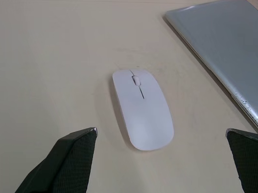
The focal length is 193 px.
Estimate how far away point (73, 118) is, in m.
0.207
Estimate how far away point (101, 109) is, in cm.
21.9
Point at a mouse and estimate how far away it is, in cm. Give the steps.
Location: (143, 109)
Opposite edges: (121, 114), (166, 101)
Size in pixels = √((166 − 121)² + (114 − 101)²) = 47 px
Real size ≈ 5.6 cm
Depth = focal length × real size ÷ size in pixels = 193 × 5.6 ÷ 47 = 23.0 cm
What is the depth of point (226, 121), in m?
0.256
